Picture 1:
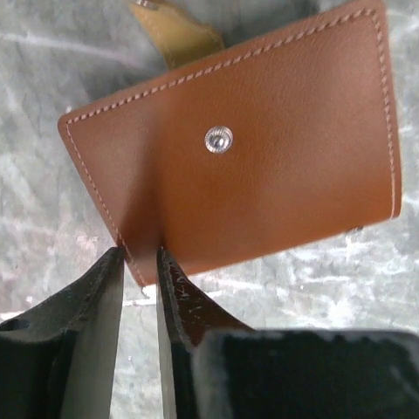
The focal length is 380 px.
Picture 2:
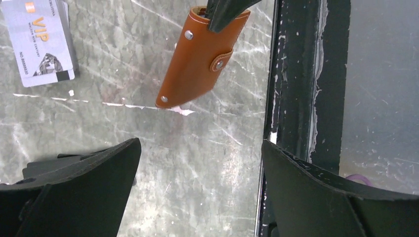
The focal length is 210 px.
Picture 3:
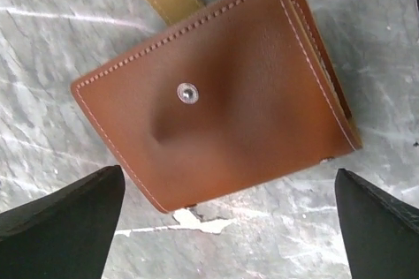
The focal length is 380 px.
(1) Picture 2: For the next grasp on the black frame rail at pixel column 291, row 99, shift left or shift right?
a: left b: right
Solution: b
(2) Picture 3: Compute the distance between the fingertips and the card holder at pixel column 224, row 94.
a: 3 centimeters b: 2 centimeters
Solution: a
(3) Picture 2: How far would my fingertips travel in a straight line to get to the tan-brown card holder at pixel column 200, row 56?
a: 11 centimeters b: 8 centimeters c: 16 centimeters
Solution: b
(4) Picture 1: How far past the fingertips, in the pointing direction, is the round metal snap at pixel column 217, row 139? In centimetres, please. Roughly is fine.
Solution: 2 centimeters
